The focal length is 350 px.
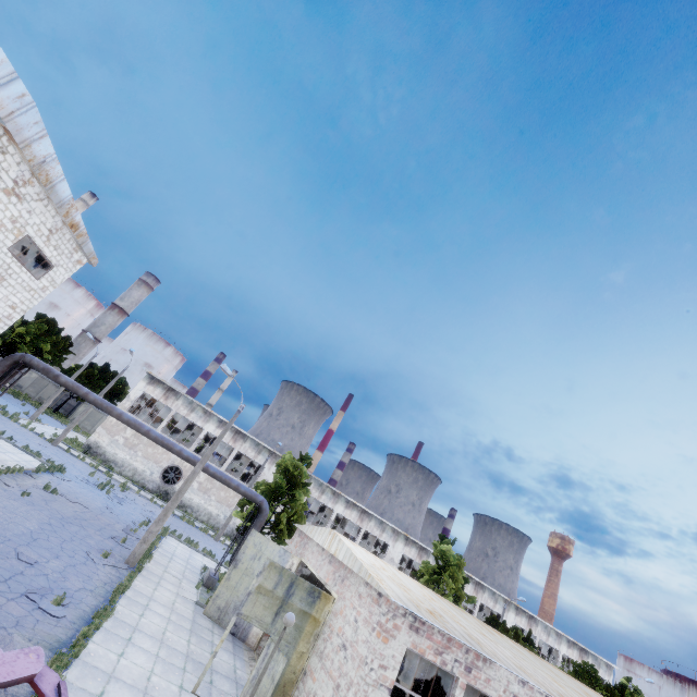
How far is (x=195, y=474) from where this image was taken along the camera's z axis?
18250mm

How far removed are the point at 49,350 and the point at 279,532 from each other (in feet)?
145

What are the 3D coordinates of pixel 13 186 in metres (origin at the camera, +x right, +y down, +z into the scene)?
(-13.08, -6.32, 13.61)

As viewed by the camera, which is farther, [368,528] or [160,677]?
[368,528]

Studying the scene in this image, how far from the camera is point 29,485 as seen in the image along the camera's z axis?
736 inches

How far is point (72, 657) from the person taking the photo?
28.0 feet

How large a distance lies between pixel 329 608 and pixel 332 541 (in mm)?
2664

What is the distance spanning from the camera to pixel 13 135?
12.2 metres

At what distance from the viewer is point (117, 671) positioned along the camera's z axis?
30.9ft

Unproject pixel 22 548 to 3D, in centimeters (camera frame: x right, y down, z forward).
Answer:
(-1164, 713, 1244)

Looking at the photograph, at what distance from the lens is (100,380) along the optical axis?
5312cm

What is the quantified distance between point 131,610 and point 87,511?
10189 millimetres

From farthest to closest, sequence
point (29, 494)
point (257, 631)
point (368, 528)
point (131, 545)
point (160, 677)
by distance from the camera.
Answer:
point (368, 528) > point (131, 545) > point (29, 494) > point (257, 631) > point (160, 677)

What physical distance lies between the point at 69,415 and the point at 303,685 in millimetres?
61311

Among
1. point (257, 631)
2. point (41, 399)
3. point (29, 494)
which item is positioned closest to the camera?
point (257, 631)

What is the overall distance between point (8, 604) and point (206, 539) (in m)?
24.2

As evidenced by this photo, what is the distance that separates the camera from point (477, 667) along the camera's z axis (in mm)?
9336

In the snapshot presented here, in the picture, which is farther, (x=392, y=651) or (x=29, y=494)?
(x=29, y=494)

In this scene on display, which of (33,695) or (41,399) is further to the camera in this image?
(41,399)

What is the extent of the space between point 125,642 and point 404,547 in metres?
38.3

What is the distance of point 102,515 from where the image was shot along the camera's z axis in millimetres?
20891

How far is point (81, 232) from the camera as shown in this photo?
58.0ft

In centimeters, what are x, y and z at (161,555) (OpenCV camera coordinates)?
(-1083, 1203, 2020)
